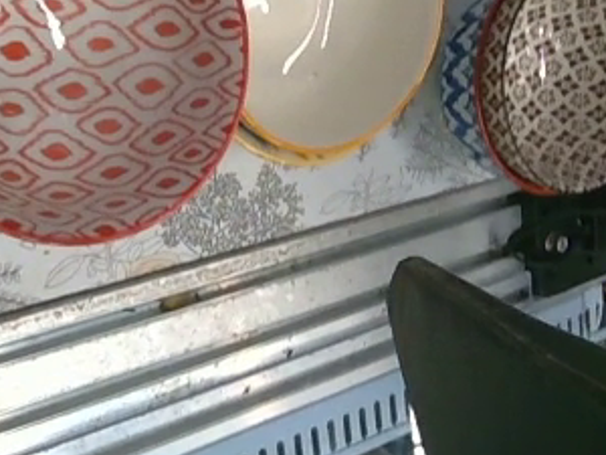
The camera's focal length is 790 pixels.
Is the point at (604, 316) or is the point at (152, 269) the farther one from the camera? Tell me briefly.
the point at (604, 316)
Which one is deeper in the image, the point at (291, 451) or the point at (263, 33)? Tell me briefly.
Probably the point at (291, 451).
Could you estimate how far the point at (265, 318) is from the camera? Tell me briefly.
Depth: 40.2 cm.
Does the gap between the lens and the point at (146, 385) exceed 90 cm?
No.
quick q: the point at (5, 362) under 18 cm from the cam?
No.
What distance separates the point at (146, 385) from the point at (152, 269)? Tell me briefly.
It's about 5.4 cm.
